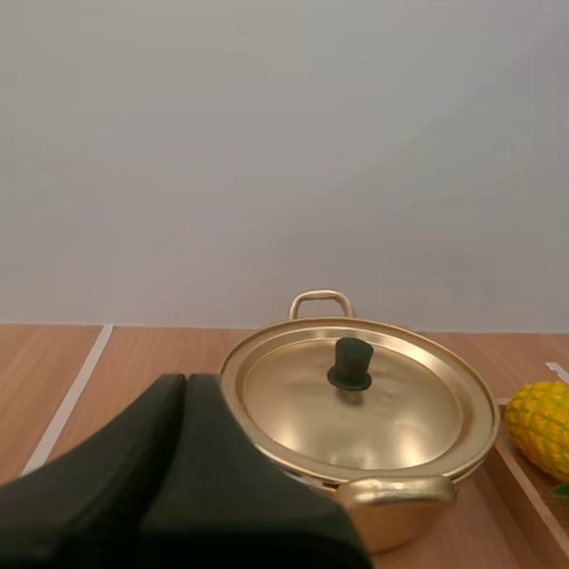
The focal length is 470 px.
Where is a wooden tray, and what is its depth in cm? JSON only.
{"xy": [548, 520], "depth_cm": 26.2}
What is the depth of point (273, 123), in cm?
42.5
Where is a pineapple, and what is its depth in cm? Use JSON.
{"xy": [550, 413], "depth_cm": 29.4}
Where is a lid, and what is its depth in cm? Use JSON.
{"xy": [347, 398], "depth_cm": 28.0}
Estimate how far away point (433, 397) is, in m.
0.290
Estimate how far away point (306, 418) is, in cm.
26.9
